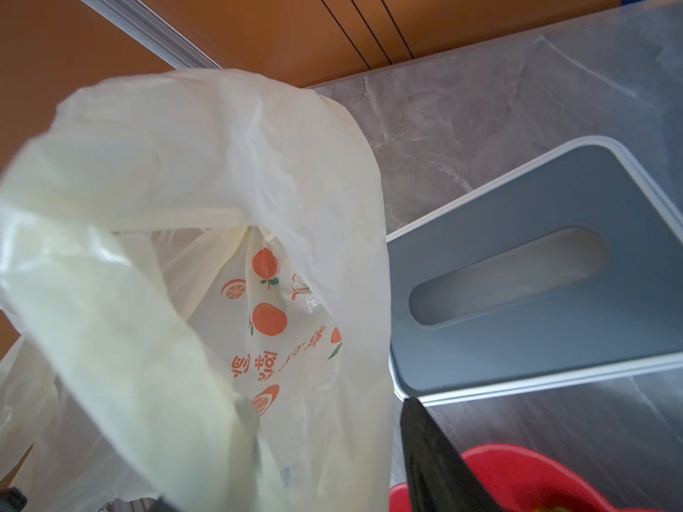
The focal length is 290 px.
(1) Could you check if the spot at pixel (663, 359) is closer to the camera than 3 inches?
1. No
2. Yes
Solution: 1
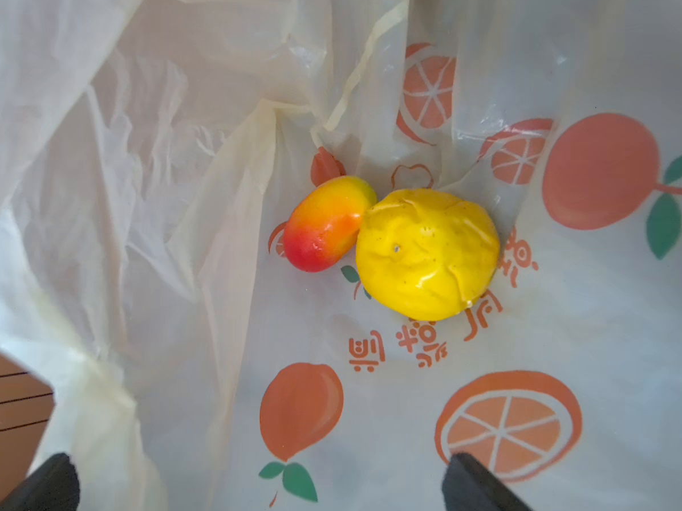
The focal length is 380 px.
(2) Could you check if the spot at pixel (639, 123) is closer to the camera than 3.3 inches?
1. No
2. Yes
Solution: 1
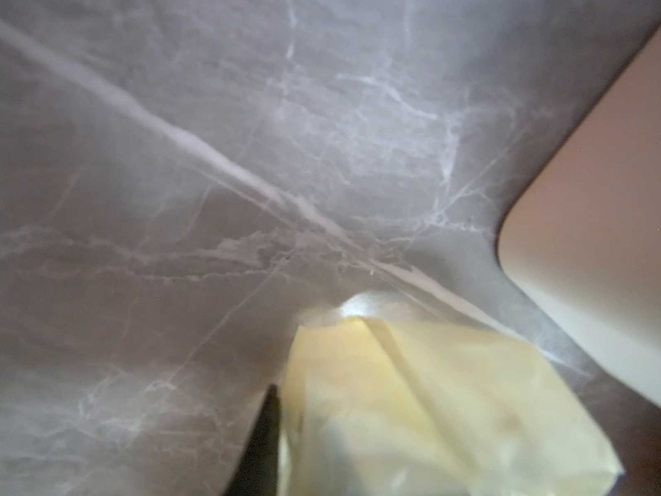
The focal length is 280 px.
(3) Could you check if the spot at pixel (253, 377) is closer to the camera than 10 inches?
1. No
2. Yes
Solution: 2
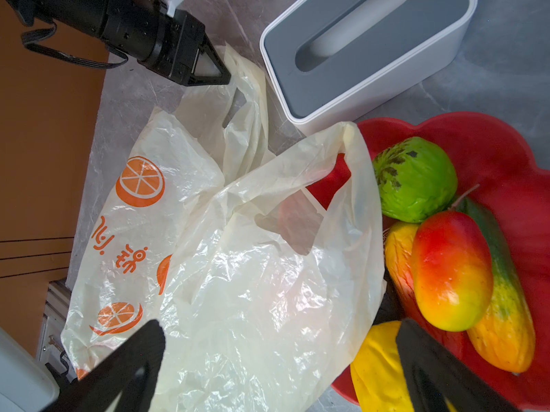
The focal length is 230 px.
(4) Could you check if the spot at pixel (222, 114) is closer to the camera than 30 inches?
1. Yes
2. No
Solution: 1
